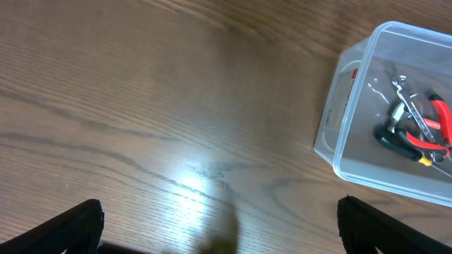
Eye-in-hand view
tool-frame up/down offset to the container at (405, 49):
3 cm up
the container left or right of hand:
right
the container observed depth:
30 cm
